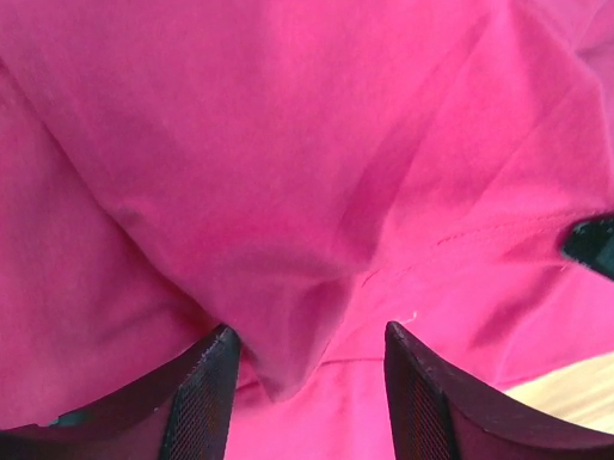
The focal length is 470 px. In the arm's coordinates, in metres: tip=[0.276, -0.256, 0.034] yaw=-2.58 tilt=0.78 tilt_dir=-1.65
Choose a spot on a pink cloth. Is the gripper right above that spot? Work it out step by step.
Pink cloth: pixel (301, 166)
Where the gripper would land: (299, 331)
Error right in the picture ≈ 0.006 m
Error up in the picture ≈ 0.052 m
Picture right, in the arm's axes = (cos(yaw), sin(yaw)) = (cos(-2.58), sin(-2.58)) = (-0.846, -0.533)
Picture up, in the arm's axes = (-sin(yaw), cos(yaw)) = (0.533, -0.846)
Move = error right * picture right + error up * picture up = 0.006 * (-0.846, -0.533) + 0.052 * (0.533, -0.846) = (0.023, -0.047) m
New position = tip + move = (0.276, -0.256) + (0.023, -0.047) = (0.299, -0.303) m
Length of the move = sqrt(0.023^2 + (-0.047)^2) = 0.052 m
Lined up (within 0.02 m)? 0.052 >= 0.02, so no
